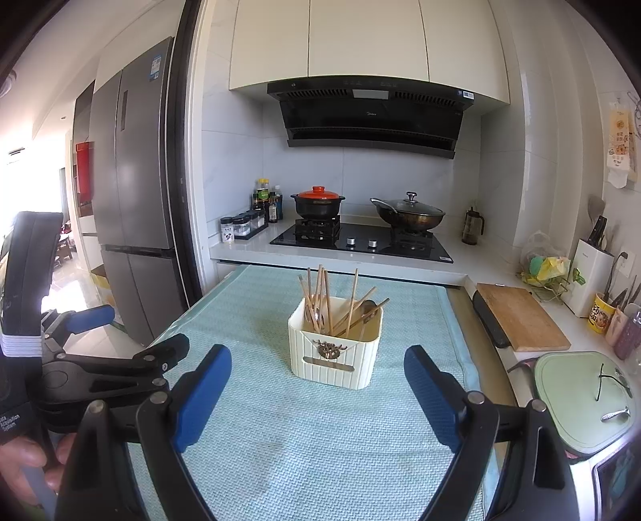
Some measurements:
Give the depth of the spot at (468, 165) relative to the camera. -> About 42.1 inches
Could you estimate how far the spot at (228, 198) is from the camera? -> About 42.3 inches
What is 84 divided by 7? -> 12
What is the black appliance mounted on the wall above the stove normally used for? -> It draws away smoke, steam and smells from cooking.
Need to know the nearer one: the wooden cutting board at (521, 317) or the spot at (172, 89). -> The wooden cutting board at (521, 317)
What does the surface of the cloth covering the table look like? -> It is pale blue-green with a fine woven texture.
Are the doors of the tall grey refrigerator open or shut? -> shut
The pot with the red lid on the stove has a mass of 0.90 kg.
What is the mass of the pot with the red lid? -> 0.90 kg
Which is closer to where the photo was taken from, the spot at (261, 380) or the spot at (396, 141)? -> The spot at (261, 380)
